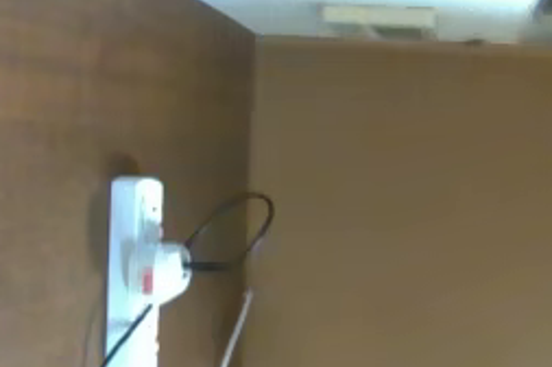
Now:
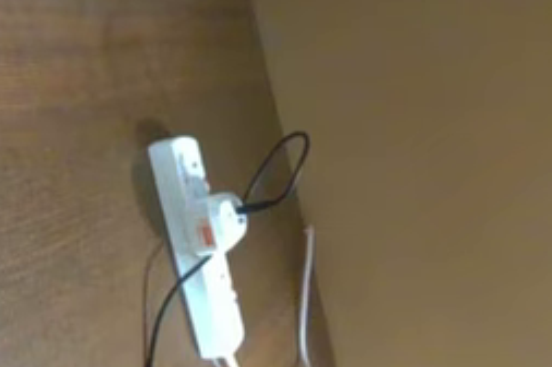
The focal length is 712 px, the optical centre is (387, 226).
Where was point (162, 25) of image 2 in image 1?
[162, 65]
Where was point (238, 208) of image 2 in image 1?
[186, 263]
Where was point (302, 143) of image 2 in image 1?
[265, 207]
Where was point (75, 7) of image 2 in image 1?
[82, 29]
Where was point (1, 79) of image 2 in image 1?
out of view
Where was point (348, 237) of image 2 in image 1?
[284, 311]
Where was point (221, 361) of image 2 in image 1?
out of view
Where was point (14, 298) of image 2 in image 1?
out of view
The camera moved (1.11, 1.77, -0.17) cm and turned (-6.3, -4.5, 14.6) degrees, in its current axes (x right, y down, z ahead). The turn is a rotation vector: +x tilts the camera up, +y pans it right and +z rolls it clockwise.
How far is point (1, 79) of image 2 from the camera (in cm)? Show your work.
Same point in image 1: out of view, so can't triangulate
Estimated depth ≈ 45.1 cm
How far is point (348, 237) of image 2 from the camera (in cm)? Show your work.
Same point in image 1: (284, 311)
Lens distortion: small
Corrected for the turn = (284, 311) rotated by (6.3, 4.5, -14.6) degrees = (355, 249)
Shift in y = 249 - 237 = 12 px
Pixels from centre = 249 - 226 = 23 px
Depth = (focal length × move down - pixels from centre × move ahead) / shift = (712 × 1.77 - 23 × (-0.17)) / 12 = (1260.24 - (-3.91)) / 12 = 1264.15 / 12 = 105.3 cm
